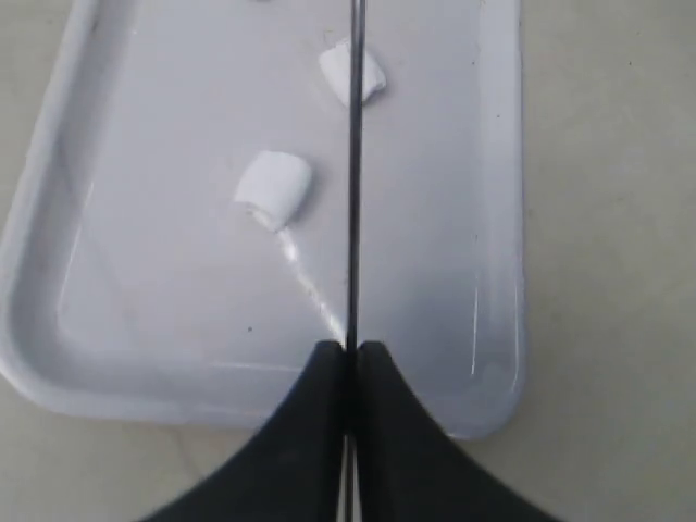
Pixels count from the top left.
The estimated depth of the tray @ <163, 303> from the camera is 18.2 cm.
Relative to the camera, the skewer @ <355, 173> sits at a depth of 22.7 cm.
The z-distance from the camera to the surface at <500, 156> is 26.1 cm.
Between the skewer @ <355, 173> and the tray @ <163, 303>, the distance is 9.4 cm.
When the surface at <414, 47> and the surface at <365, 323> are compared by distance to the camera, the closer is the surface at <365, 323>.
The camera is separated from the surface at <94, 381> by 16.5 cm.
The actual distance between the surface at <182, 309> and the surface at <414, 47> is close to 16.5 cm.
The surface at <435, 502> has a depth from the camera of 6.2 cm.
